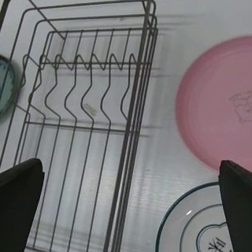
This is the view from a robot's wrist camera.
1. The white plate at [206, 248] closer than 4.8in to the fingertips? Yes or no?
No.
